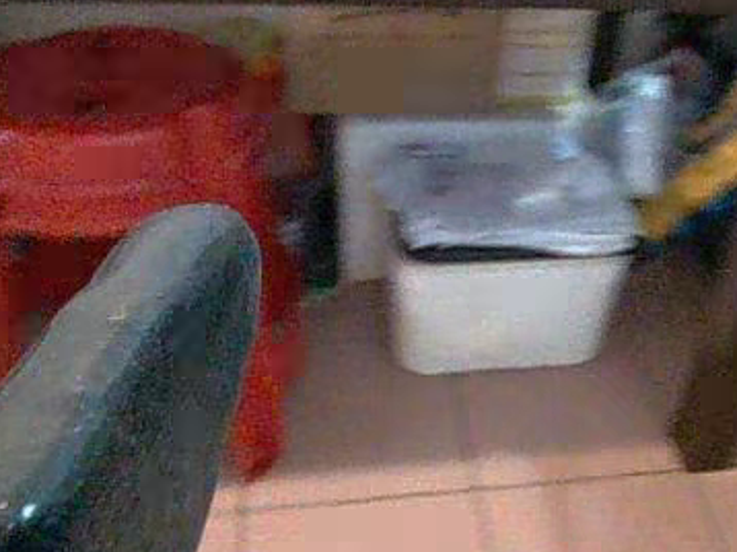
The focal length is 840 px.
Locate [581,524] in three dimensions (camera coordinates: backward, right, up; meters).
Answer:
(-1.015, 0.258, -0.301)

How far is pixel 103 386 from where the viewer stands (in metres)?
0.069

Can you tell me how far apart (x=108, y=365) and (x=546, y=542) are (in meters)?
1.003

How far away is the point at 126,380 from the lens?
7.0 cm

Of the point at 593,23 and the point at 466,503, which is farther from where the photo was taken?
the point at 593,23

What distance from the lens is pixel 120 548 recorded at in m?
0.070

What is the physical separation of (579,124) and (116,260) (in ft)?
3.953

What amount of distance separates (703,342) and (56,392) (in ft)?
3.327

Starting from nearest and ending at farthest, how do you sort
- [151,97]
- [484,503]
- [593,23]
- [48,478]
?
[48,478], [151,97], [484,503], [593,23]

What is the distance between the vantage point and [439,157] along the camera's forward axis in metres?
1.172

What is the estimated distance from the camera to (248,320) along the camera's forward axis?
10.1 cm

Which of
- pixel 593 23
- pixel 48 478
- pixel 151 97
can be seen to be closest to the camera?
pixel 48 478

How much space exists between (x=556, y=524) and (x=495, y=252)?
33.8 centimetres

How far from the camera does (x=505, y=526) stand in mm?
1016

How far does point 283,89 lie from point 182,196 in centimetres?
37.0

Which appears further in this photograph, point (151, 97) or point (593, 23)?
point (593, 23)

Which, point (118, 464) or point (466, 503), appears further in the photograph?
point (466, 503)

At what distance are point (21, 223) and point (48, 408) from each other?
2.845 ft

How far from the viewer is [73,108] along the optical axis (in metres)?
0.865

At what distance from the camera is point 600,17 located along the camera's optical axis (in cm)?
126.7

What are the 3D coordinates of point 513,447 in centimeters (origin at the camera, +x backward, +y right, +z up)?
(-110.9, 19.2, -22.7)

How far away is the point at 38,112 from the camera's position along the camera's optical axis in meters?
0.861

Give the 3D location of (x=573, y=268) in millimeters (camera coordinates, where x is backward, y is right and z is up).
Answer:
(-1076, 267, 9)
